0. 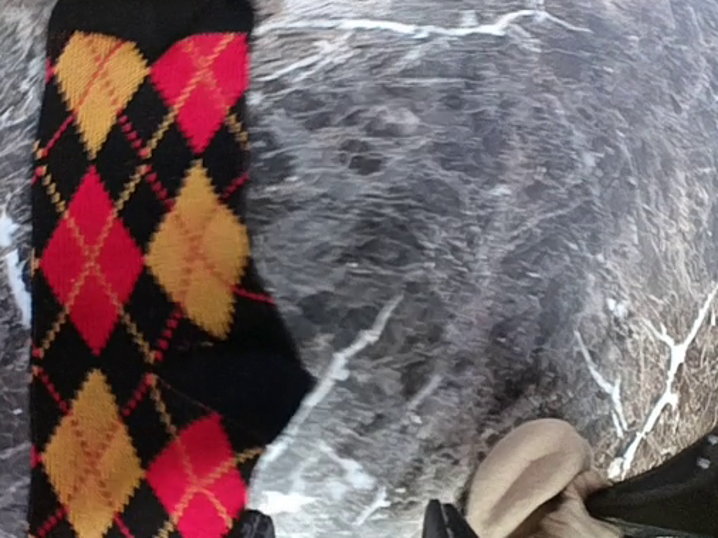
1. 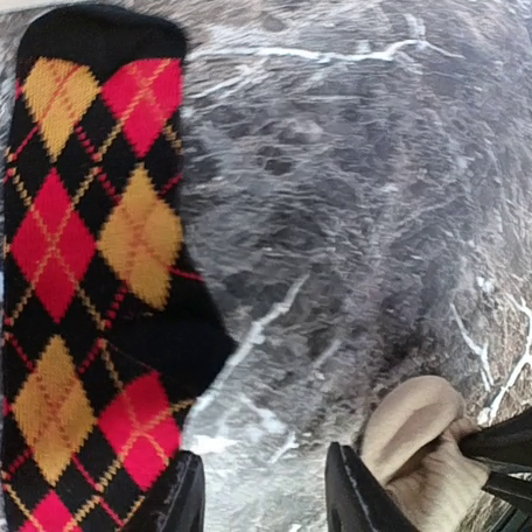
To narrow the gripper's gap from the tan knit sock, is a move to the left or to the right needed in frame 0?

right

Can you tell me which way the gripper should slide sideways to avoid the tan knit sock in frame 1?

left

